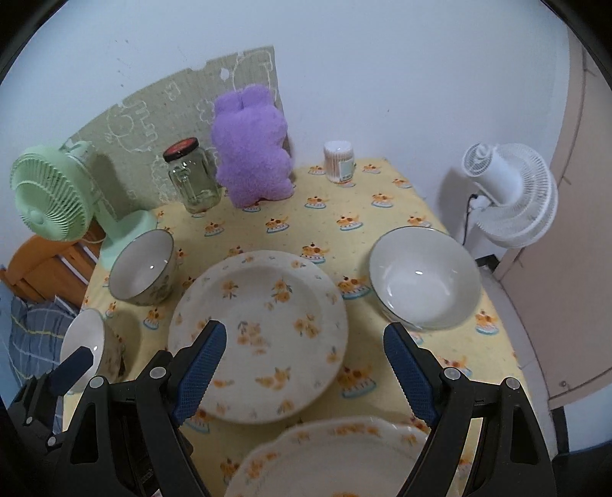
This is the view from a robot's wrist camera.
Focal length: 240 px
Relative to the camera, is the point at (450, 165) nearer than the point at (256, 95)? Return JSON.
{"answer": false}

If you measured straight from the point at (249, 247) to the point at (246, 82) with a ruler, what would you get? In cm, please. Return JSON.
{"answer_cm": 31.1}

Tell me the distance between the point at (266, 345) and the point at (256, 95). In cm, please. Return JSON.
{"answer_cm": 39.7}

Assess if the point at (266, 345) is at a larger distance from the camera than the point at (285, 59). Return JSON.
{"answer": false}

